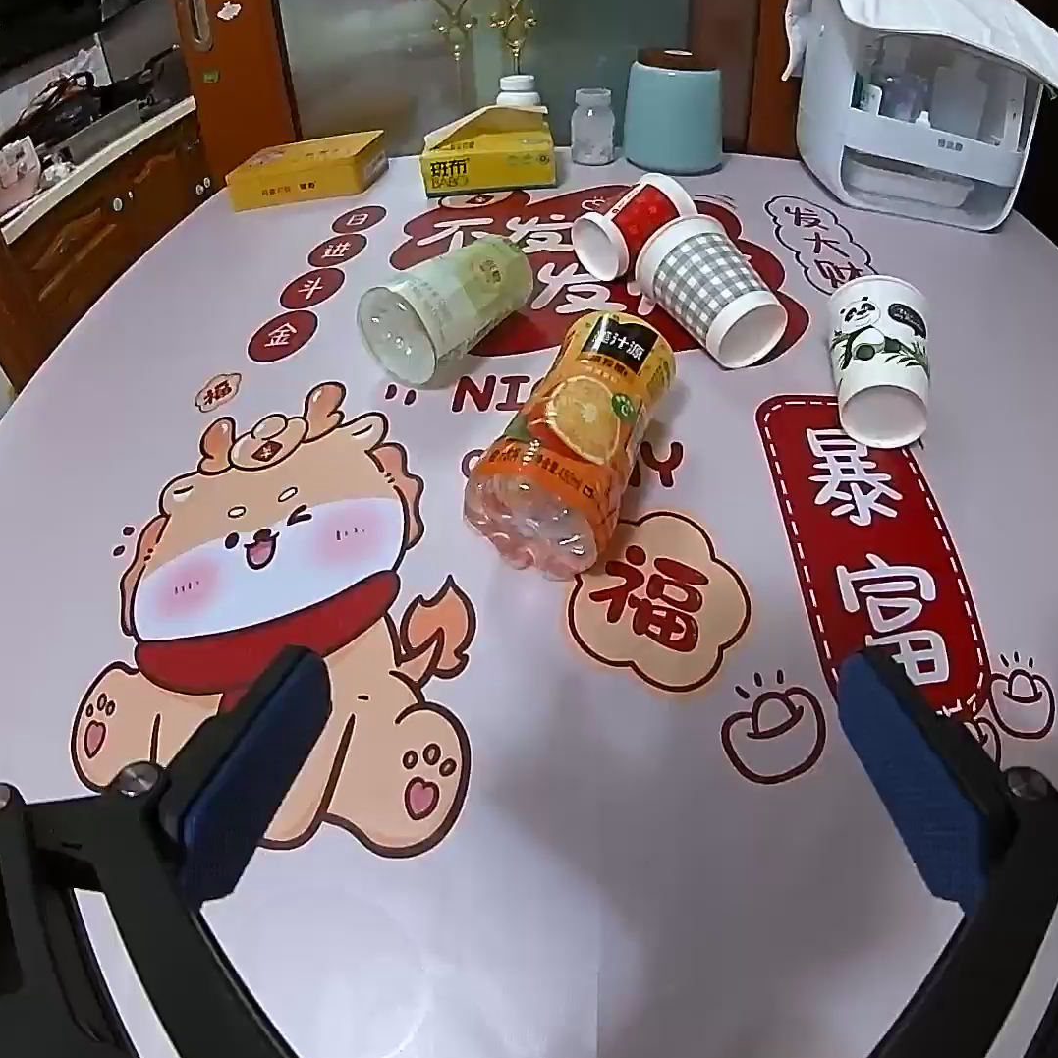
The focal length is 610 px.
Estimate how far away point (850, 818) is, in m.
0.19
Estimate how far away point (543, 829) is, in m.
0.20
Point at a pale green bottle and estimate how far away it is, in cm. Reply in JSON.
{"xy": [442, 307], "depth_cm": 32.4}
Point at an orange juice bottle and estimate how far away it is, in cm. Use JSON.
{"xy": [571, 443], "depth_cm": 24.1}
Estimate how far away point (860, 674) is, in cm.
10.0
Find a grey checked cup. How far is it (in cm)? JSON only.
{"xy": [709, 289], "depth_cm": 34.0}
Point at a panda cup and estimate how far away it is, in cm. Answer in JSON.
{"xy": [876, 364], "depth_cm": 29.2}
